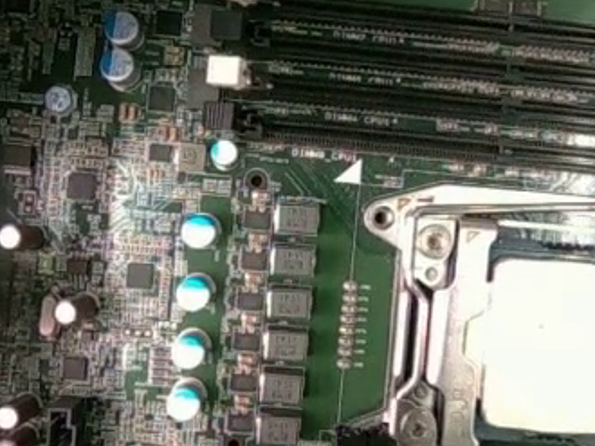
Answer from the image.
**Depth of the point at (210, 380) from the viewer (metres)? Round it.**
0.18 m

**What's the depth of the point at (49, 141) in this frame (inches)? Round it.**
7 in

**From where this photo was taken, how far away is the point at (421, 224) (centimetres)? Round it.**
18 cm

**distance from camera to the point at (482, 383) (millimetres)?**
177 mm

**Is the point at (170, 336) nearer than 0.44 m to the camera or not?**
yes

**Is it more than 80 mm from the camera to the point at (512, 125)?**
yes

